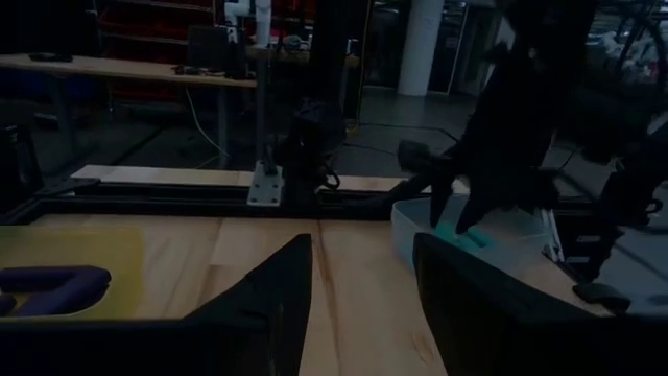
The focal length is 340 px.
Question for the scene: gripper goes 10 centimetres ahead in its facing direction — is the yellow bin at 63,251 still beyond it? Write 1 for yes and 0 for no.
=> 1
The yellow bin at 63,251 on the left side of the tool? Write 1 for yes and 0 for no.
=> 1
